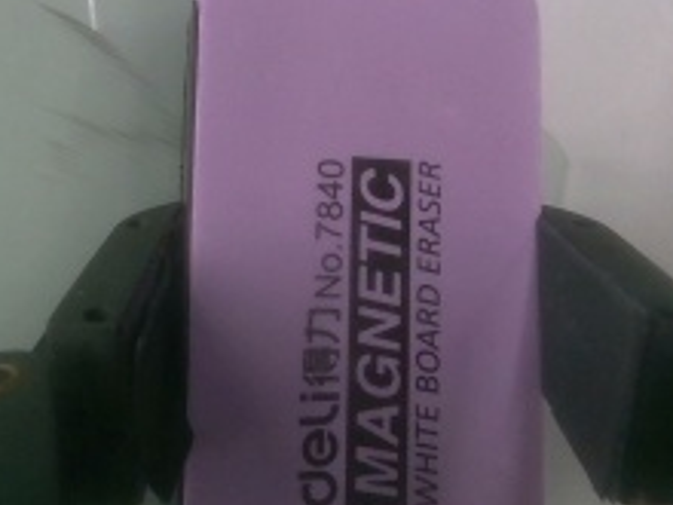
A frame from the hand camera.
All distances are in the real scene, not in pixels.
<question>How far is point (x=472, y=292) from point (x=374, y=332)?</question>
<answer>1.4 cm</answer>
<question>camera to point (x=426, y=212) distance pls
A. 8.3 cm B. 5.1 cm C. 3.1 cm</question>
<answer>A. 8.3 cm</answer>
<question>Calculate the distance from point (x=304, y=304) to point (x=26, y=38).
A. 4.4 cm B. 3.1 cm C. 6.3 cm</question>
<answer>C. 6.3 cm</answer>
